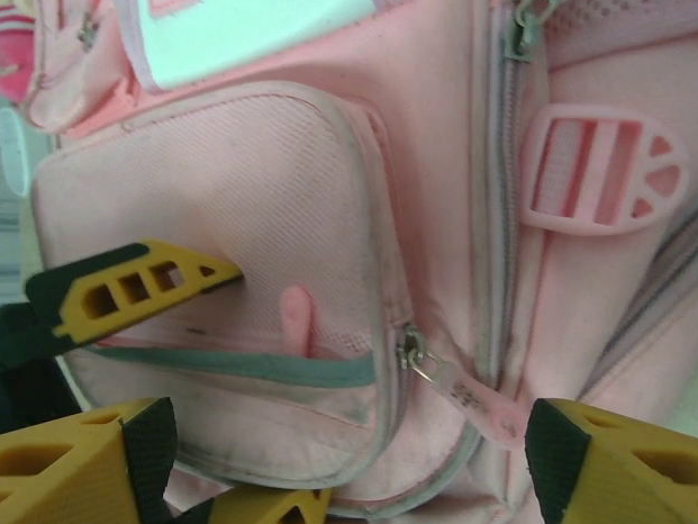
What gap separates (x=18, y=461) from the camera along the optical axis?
71 mm

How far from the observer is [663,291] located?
0.132 metres

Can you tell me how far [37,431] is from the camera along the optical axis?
2.95 inches

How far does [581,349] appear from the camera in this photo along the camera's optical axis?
0.431ft

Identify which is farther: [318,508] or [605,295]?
[318,508]

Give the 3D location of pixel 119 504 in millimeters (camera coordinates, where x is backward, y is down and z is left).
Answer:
(-75, 42, 39)

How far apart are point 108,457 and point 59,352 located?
7.2 centimetres

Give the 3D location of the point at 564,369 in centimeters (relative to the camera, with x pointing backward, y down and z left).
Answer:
(-13.3, 3.3, -6.6)

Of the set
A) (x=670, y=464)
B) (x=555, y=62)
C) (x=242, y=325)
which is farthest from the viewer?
(x=242, y=325)

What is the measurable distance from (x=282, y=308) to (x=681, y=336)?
0.410 ft

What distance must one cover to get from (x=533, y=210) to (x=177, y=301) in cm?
11.3

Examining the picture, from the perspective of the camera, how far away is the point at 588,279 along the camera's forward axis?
127 mm

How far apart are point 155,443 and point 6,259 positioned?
2.398ft

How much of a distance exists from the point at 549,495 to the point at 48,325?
13.7cm

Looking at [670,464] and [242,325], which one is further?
[242,325]

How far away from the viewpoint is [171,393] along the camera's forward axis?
0.173 m

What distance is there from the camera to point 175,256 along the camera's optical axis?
146mm

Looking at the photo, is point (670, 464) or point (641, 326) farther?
point (641, 326)

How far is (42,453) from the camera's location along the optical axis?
73 mm

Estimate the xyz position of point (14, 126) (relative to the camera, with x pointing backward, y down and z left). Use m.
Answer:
(-0.449, -0.139, 0.345)

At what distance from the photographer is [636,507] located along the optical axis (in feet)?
0.197

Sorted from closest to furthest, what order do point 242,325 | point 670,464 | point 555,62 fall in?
point 670,464
point 555,62
point 242,325

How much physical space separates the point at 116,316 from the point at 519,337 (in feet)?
0.408
